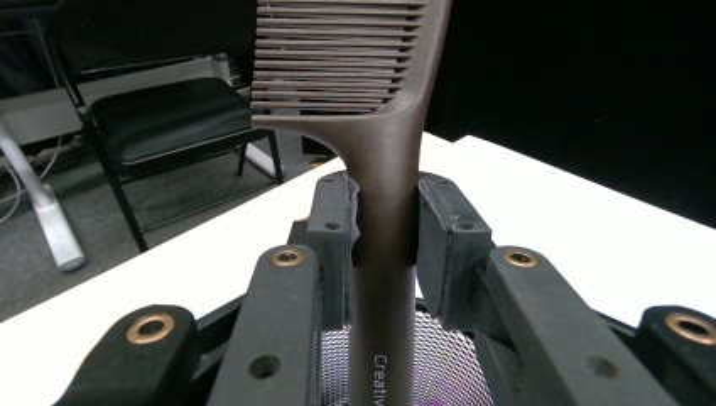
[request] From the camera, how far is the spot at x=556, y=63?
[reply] Estimated at 0.967 m.
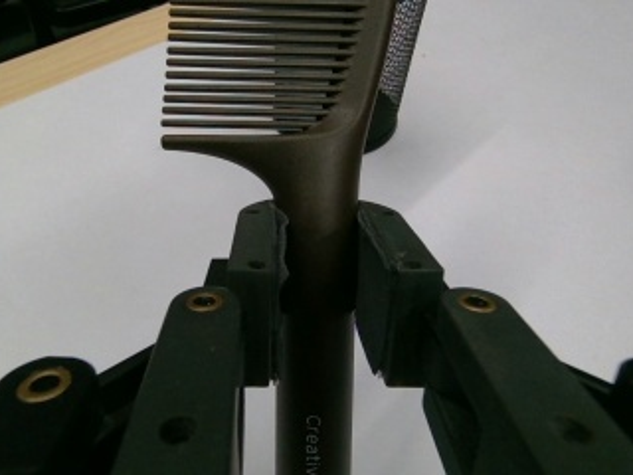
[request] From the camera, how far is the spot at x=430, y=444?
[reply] Estimated at 0.169 m.
